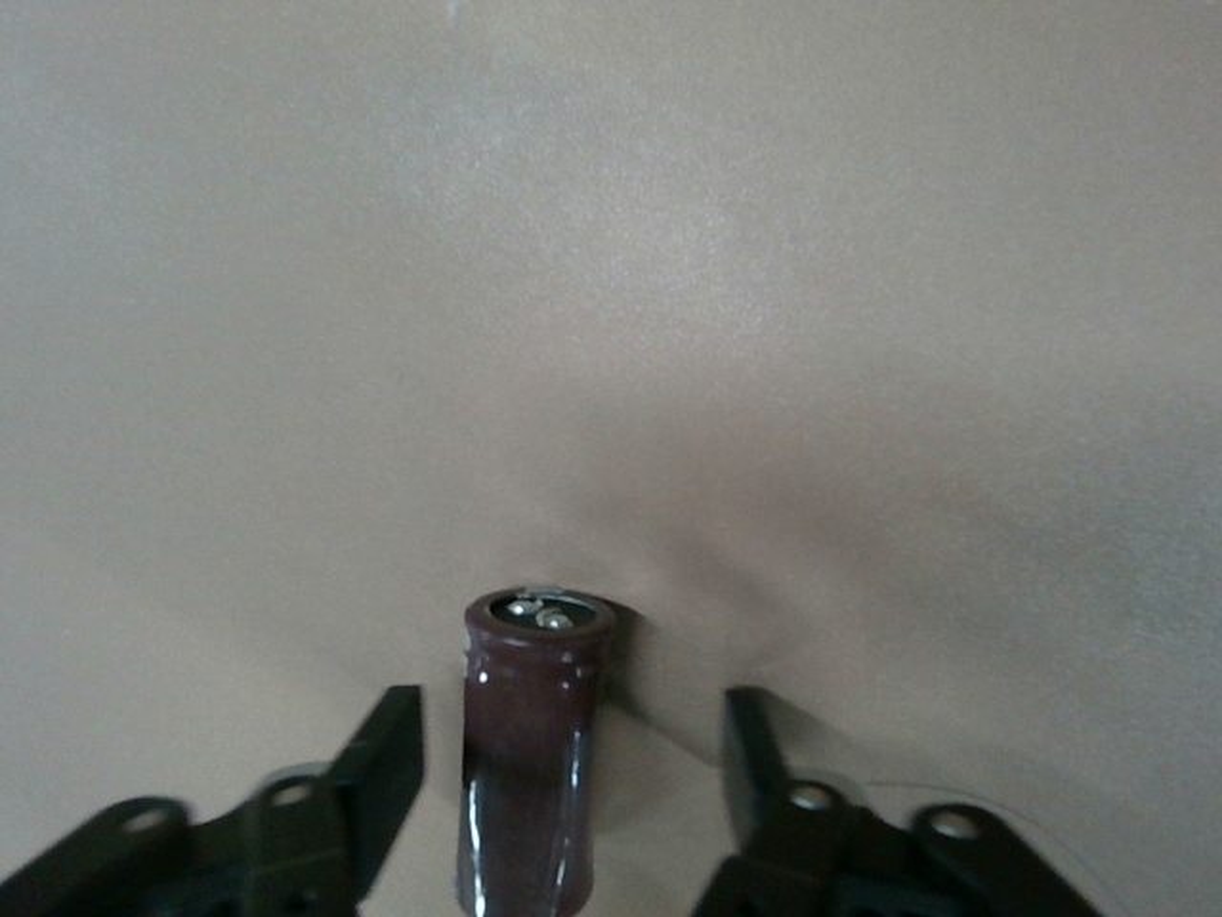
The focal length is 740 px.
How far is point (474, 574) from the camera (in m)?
0.17
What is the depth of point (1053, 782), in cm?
13.9
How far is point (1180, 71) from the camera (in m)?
0.12
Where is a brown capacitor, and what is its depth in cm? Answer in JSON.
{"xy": [537, 746], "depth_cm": 13.6}
